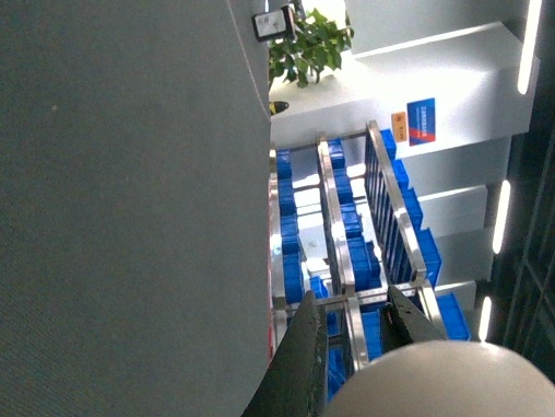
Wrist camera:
(1) What distance is the spot at pixel (66, 298) from the camera at? Give it in mm. Number only.
Solution: 310
(2) How far is the spot at pixel (322, 331) from me, looking through this camera? Give it in mm. Number only.
Solution: 102
(3) The spot at pixel (204, 82) or the spot at pixel (450, 358), which one's closer?
Solution: spot at pixel (450, 358)
(4) What is the distance between the spot at pixel (66, 298) and the spot at pixel (450, 358), measured point to point? Give it in mm. Number only.
Solution: 293
(5) Farther one, the spot at pixel (18, 324) or the spot at pixel (78, 365)?
Solution: spot at pixel (78, 365)
